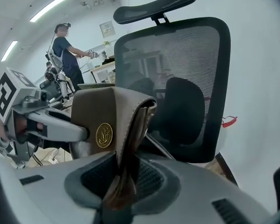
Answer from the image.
Quick one: depth of the distant person at (65,52)? Tell me briefly.
I'd say 785 millimetres.
Quick one: depth of the spot at pixel (115,106)? Tell me briefly.
I'd say 115 millimetres.
Quick one: depth of the spot at pixel (83,135)? Tell me briefly.
I'd say 118 millimetres.
Quick one: depth of the spot at pixel (78,114)? Tell me briefly.
I'd say 126 millimetres.
